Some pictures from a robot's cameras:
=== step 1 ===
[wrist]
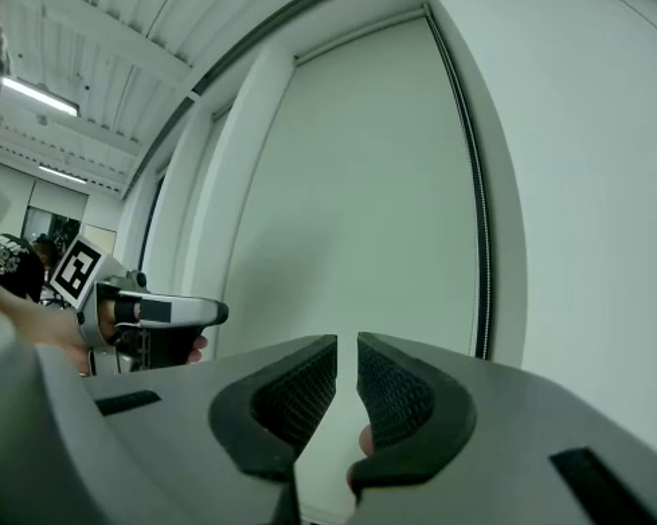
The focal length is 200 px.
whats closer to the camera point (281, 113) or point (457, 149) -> Point (457, 149).
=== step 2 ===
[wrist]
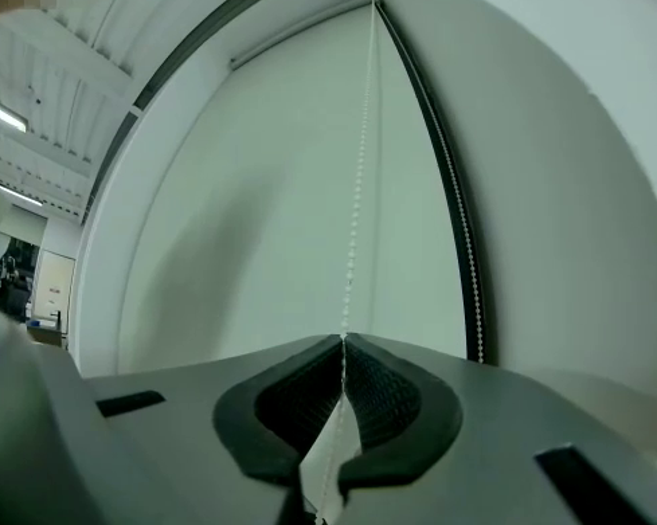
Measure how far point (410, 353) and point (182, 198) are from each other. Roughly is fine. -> 647 millimeters.
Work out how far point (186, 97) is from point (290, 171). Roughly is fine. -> 739 millimeters.
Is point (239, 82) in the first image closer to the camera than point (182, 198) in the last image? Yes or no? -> No.
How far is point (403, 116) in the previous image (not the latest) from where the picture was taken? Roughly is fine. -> 535 millimeters.
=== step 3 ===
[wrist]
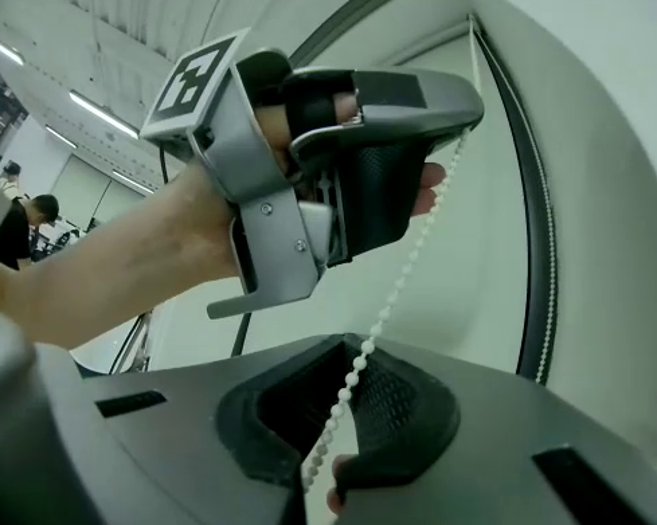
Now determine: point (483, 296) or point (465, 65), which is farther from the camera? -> Point (465, 65).
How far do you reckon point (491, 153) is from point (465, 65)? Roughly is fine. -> 357 millimeters.
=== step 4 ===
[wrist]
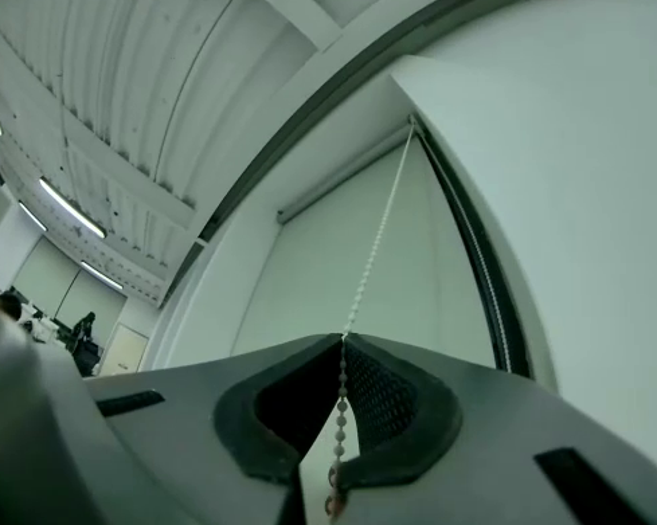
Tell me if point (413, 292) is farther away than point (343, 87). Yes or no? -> No.
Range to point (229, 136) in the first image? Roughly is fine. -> 696 millimeters.
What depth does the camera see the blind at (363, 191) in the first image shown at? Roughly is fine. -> 550 millimeters.
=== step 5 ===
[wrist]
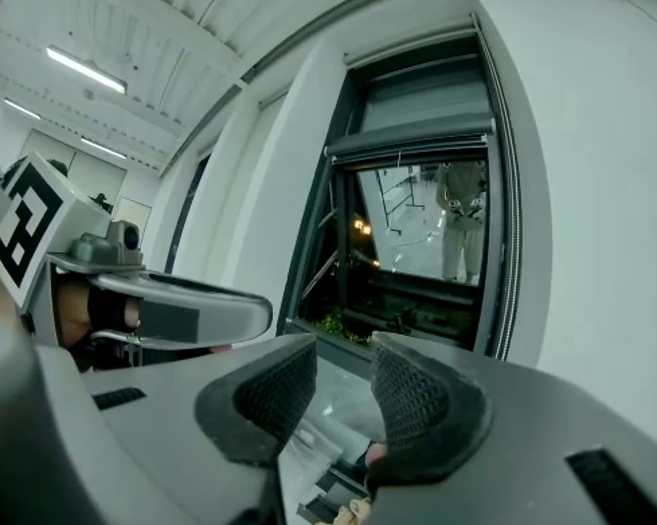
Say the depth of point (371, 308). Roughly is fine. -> 1163 millimeters.
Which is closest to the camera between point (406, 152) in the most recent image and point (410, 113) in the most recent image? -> Point (406, 152) in the most recent image.
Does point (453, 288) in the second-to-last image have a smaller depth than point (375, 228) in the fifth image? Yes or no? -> Yes.
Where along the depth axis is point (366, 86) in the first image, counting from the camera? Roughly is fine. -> 633 millimeters.
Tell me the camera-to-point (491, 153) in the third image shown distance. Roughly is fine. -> 241 millimeters.
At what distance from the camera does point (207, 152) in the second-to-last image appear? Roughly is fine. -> 1103 millimeters.
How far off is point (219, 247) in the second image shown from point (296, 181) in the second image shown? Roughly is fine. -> 193 millimeters.
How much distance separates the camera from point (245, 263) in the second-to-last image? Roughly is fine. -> 803 millimeters.
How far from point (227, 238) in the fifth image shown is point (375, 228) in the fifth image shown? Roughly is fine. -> 928 millimeters.
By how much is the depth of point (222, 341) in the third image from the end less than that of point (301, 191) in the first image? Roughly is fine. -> 100 millimeters.
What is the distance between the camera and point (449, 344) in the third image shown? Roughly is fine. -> 216 millimeters.
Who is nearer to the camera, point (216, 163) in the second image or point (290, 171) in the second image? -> Point (290, 171) in the second image.
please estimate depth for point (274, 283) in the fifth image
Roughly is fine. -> 800 millimeters.
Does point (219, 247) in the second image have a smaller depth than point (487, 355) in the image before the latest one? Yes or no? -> No.
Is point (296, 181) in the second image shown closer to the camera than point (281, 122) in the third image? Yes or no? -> No.
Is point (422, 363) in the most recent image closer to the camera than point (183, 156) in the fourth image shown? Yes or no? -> Yes.
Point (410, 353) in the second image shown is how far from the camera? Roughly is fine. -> 86 millimeters.
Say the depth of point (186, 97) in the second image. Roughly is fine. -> 577 millimeters.
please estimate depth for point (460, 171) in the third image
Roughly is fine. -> 275 millimeters.
